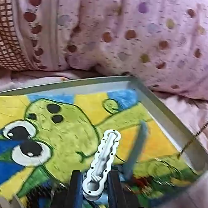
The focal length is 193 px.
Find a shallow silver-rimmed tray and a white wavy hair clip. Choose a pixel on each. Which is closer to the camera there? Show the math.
Shallow silver-rimmed tray: pixel (173, 116), depth ≈ 32.7 cm
White wavy hair clip: pixel (104, 157), depth ≈ 13.3 cm
Comparison: 13.3 < 32.7
Closer to the camera: white wavy hair clip
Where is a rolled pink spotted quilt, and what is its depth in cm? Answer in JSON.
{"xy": [129, 3], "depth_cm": 26.0}
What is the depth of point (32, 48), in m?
0.303
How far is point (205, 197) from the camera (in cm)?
24.7
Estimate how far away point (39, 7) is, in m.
0.237
